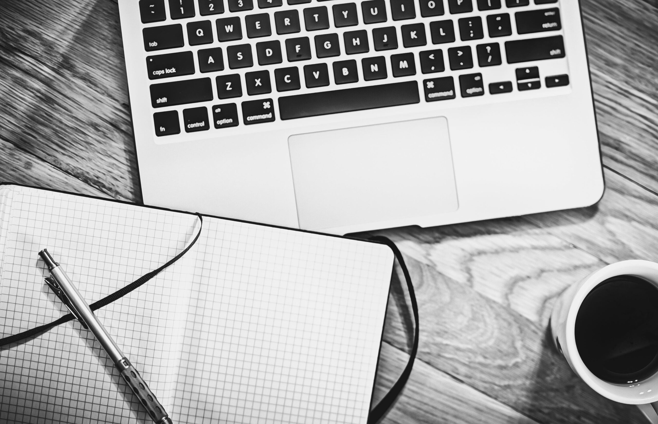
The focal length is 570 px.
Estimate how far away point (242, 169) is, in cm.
38.7
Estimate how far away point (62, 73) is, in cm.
41.2
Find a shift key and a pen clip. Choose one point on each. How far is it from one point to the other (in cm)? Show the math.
Shift key: at (181, 92), depth ≈ 38.0 cm
Pen clip: at (64, 299), depth ≈ 34.6 cm
Gap across the image ≈ 14.8 cm
Depth gap = 38.0 − 34.6 = 3.4 cm
Distance = √(gap across the image² + depth gap²) = √(14.8² + 3.4²) = 15.2 cm
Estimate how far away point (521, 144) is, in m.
0.39
